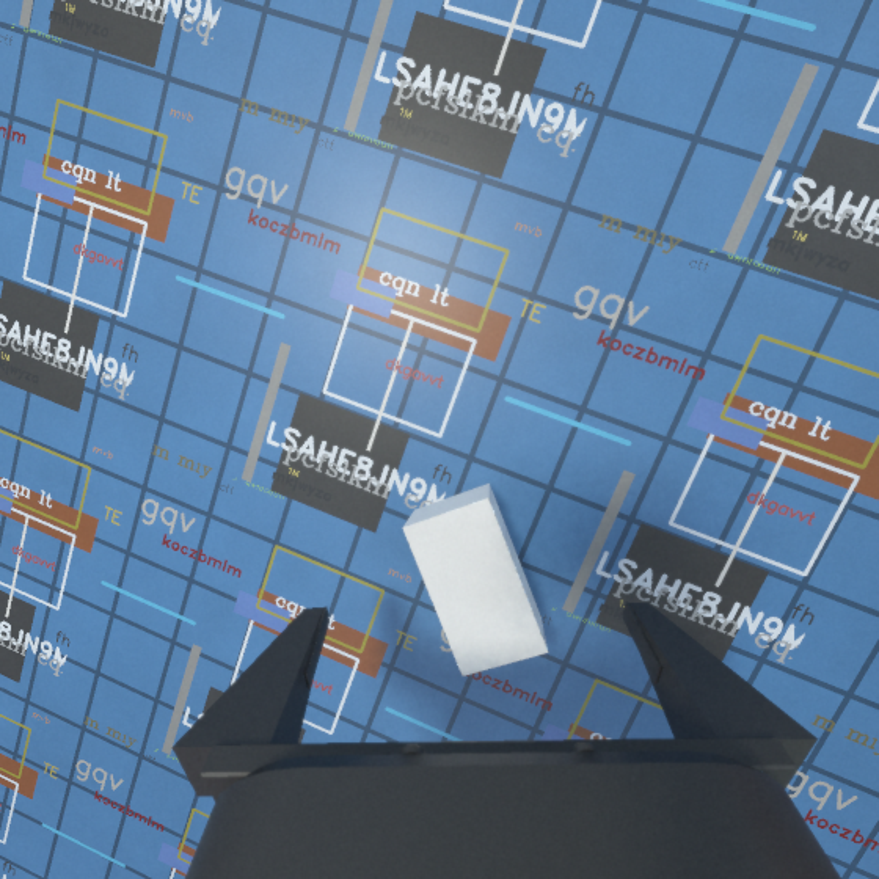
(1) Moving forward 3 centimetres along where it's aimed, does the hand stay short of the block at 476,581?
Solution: No
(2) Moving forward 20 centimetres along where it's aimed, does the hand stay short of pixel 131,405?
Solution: No
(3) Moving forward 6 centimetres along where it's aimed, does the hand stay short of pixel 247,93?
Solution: Yes
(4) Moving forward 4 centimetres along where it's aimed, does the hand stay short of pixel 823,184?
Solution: Yes
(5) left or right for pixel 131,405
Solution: Left
